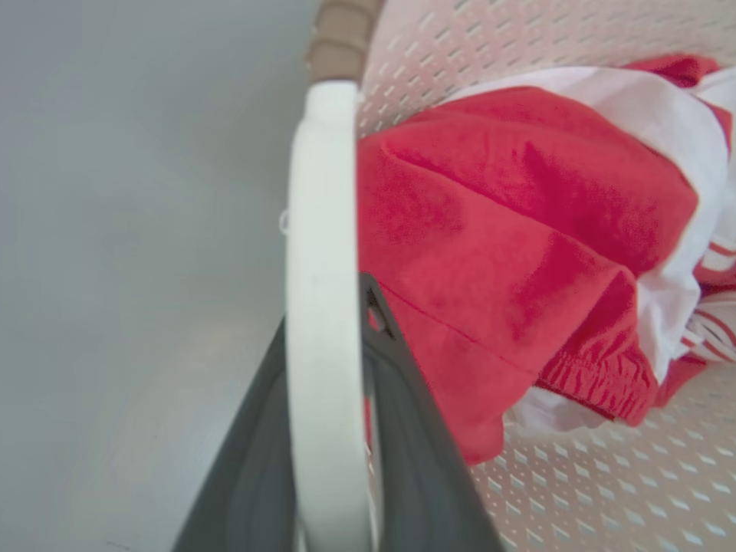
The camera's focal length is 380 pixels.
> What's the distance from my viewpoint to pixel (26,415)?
Approx. 20.4 cm
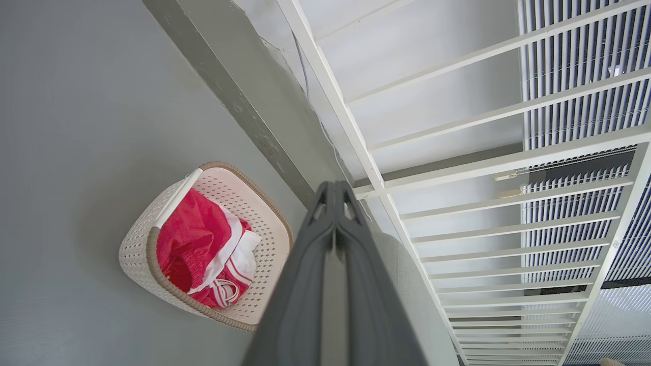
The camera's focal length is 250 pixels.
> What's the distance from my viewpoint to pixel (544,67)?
Approx. 63.1 cm
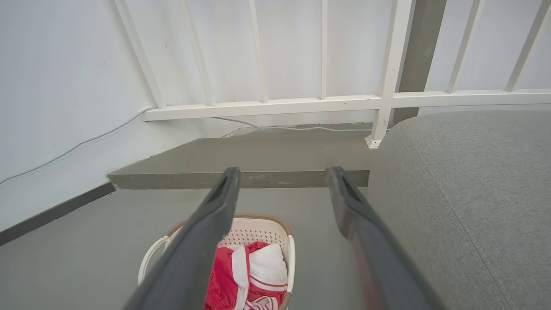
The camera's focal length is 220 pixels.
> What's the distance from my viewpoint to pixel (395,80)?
Approx. 66.9 cm
